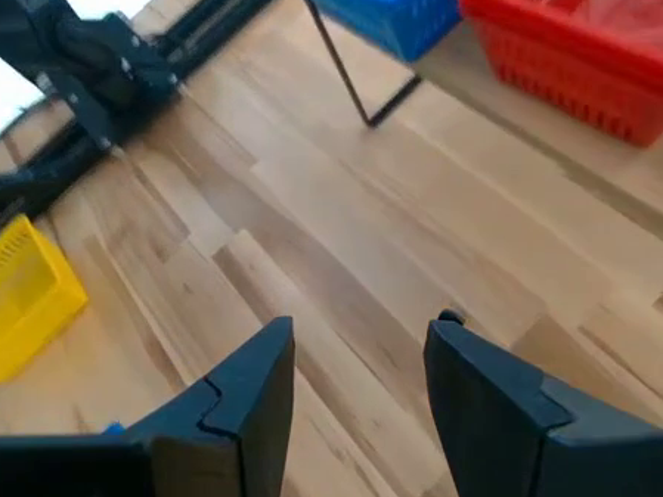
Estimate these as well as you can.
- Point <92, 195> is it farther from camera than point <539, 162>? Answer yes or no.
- Yes.
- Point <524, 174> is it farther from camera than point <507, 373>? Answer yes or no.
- Yes.
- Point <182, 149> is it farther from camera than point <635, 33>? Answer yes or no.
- Yes.
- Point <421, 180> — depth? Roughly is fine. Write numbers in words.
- Four hundred twenty-six millimetres.
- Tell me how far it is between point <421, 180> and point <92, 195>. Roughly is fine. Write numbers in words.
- Three hundred seventy-four millimetres.
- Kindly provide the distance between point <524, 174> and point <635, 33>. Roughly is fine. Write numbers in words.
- One hundred fifty-six millimetres.
